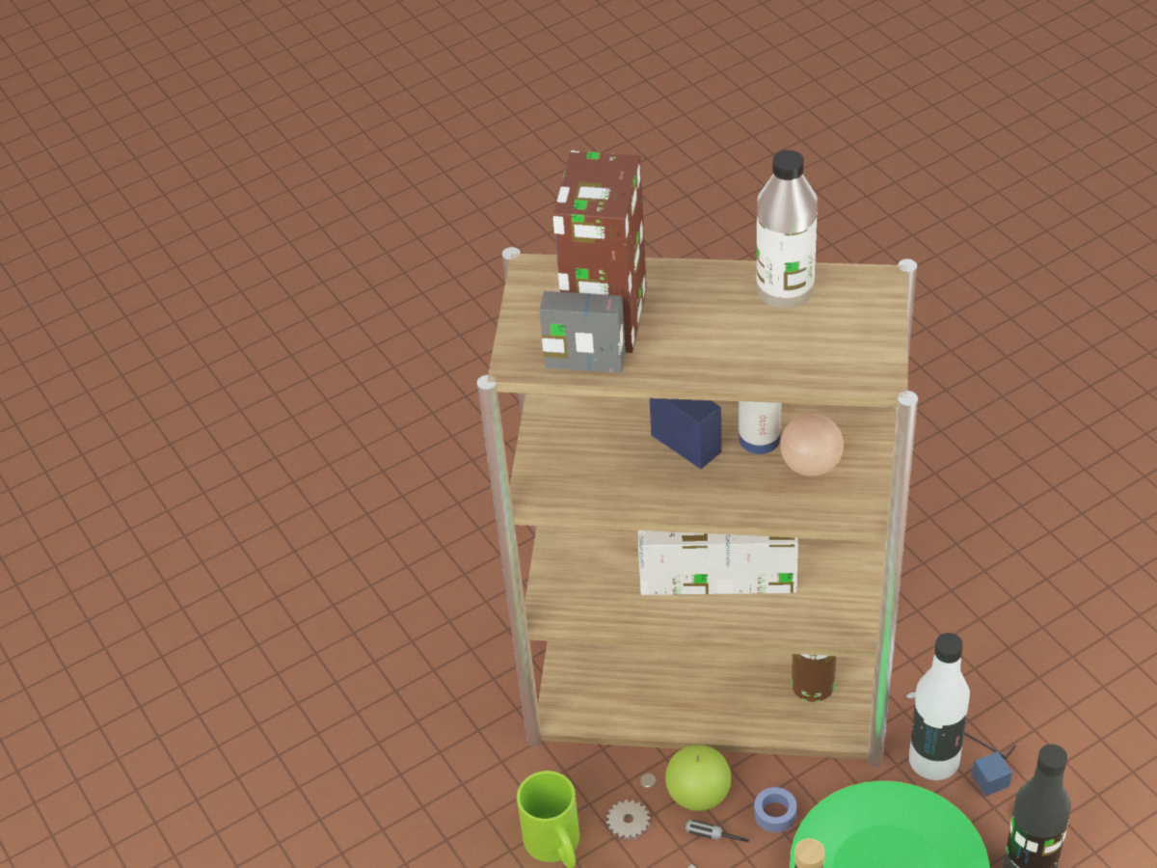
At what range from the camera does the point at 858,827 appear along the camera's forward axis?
2.344 m

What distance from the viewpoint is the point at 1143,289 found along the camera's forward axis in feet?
9.578

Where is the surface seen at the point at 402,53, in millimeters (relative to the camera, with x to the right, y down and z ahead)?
(-297, -643, 3403)

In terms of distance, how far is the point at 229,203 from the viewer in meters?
3.167

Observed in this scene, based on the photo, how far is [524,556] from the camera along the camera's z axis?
2.652 metres

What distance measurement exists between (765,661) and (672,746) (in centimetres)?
16.6

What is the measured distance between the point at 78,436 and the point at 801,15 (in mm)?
1413

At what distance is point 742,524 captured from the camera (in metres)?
2.117

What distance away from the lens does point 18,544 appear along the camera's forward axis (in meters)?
2.719

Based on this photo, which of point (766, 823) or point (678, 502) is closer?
point (678, 502)

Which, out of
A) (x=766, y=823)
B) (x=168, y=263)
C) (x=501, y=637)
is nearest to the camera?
(x=766, y=823)

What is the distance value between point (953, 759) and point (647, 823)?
1.202 ft

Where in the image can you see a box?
(715, 563)

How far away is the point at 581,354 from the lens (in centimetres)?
197.6

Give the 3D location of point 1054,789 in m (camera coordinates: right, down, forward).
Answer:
(0.509, 0.380, 2.152)

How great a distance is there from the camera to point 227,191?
3.188 meters

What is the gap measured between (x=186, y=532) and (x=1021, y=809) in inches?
46.13

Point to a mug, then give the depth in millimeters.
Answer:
(549, 817), 2379 millimeters

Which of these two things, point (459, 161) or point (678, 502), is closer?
point (678, 502)
